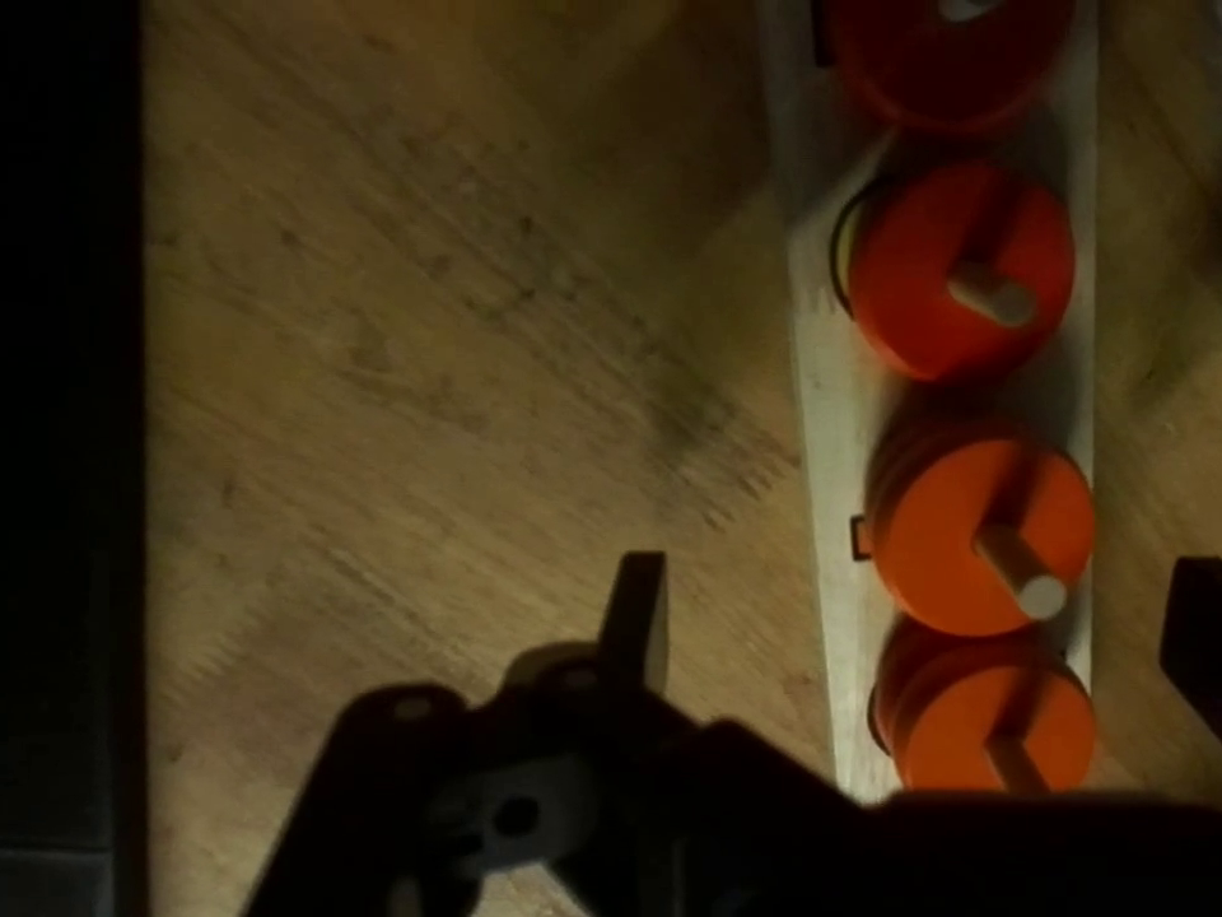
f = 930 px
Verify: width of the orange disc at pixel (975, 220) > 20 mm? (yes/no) Yes.
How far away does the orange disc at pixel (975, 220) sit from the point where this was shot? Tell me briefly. Maybe 143 mm.
